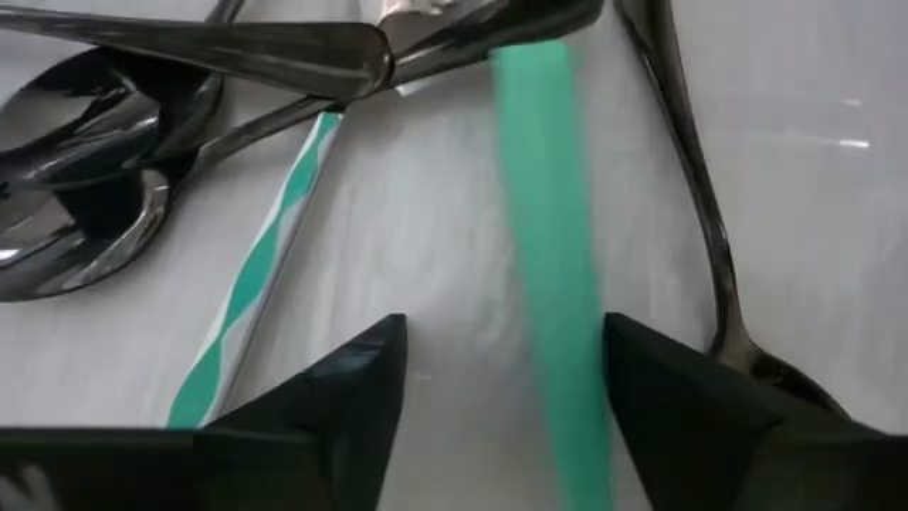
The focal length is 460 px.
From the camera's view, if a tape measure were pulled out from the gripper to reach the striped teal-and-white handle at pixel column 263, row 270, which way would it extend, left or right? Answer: Left.
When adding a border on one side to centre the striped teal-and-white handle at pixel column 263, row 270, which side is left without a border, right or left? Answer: Right.
